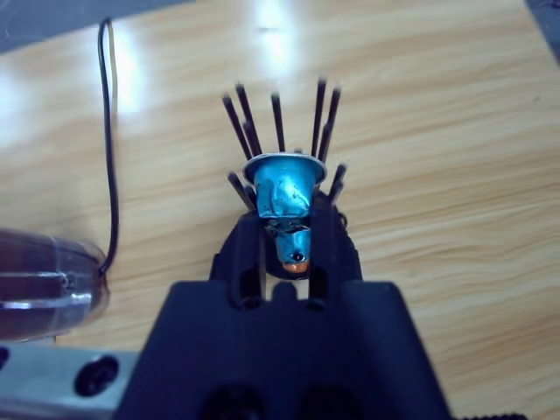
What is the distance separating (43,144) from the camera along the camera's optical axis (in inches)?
12.99

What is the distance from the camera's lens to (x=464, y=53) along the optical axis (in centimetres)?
33.0

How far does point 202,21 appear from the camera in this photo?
0.358 m

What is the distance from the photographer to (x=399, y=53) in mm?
334

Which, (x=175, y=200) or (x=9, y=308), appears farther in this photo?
(x=175, y=200)

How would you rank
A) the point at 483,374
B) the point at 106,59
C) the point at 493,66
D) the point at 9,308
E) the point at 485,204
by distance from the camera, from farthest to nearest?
1. the point at 106,59
2. the point at 493,66
3. the point at 485,204
4. the point at 483,374
5. the point at 9,308

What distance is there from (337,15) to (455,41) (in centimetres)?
16.0

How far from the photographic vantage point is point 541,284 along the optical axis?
0.275 m

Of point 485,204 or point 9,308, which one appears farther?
point 485,204

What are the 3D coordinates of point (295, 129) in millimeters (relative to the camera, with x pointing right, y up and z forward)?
(11, 113, 321)

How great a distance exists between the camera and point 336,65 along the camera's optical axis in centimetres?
33.5

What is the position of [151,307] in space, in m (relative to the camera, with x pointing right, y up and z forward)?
(-0.148, -0.095, 0.286)

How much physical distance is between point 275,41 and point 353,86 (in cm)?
12.3

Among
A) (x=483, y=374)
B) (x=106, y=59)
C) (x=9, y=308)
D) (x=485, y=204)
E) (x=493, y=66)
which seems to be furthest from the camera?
(x=106, y=59)

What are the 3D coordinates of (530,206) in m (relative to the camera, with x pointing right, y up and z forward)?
(0.278, 0.016, 0.290)

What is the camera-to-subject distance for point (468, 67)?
326 millimetres

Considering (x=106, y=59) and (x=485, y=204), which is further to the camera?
(x=106, y=59)

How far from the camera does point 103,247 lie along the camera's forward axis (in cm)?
30.1

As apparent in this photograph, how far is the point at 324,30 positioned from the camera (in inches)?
13.65

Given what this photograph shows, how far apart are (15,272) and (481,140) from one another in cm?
47.1

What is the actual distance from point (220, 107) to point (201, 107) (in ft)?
0.078

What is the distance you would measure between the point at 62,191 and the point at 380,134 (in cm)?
39.5

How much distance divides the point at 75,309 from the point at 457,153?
439mm
